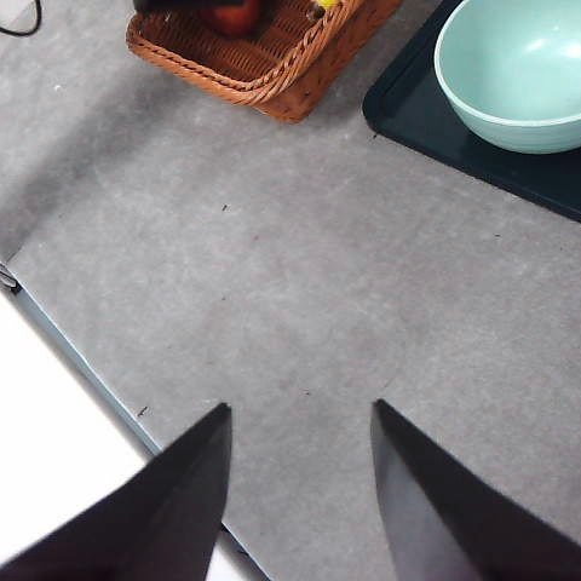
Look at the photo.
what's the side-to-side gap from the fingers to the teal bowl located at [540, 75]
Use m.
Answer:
0.152 right
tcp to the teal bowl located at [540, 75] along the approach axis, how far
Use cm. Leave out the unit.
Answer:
26.7
